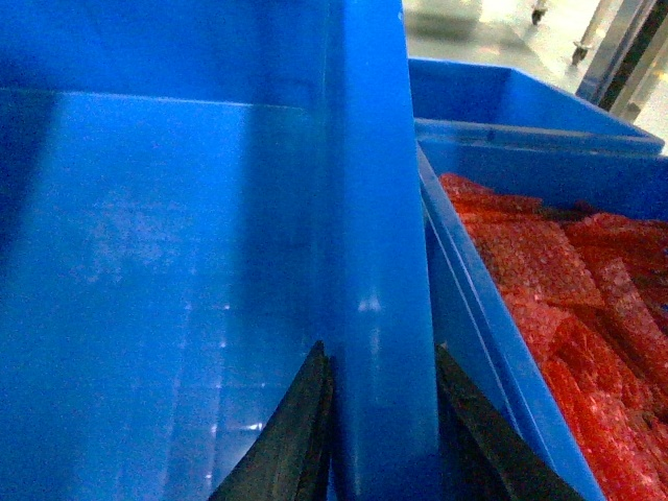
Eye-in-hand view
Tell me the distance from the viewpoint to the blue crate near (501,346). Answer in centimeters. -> 21.8
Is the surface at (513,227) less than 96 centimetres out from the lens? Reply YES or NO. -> YES
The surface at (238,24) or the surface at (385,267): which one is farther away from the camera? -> surface at (238,24)
